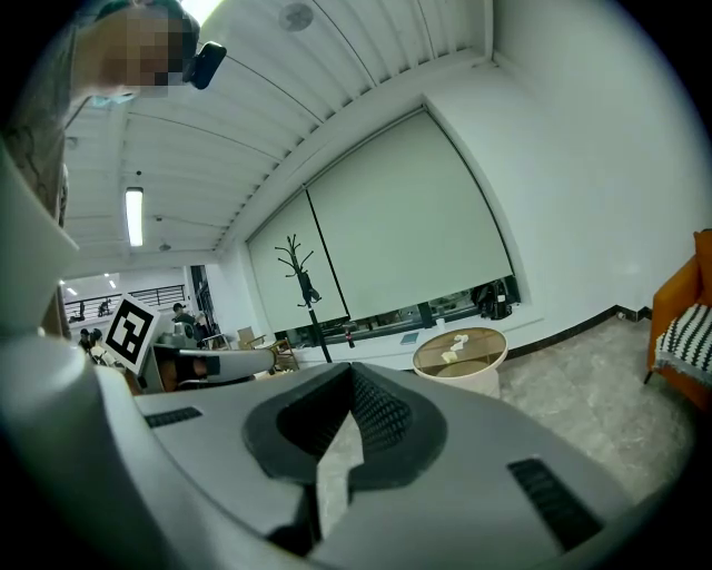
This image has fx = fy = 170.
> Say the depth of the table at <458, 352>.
around 0.87 meters
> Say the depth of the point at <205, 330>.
around 3.78 meters
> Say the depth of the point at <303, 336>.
around 2.93 meters
